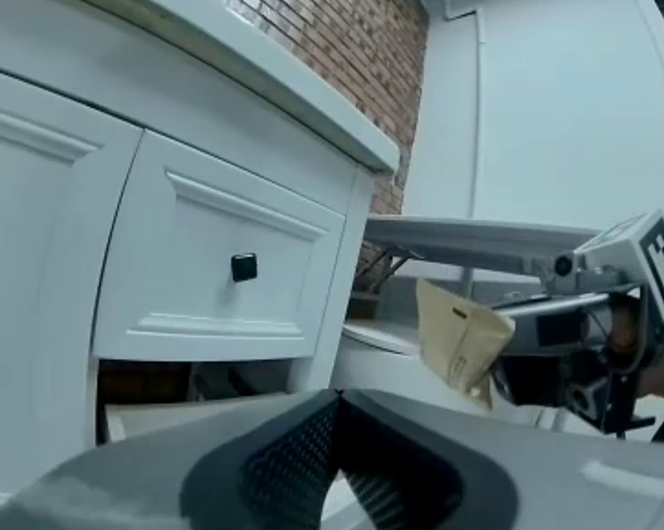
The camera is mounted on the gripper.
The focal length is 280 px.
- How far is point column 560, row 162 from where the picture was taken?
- 83.9 cm
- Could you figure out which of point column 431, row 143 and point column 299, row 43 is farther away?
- point column 431, row 143
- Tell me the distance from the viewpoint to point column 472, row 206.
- 104.1 cm
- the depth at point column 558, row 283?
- 20.0 cm
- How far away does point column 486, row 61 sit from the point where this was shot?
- 103.5 cm
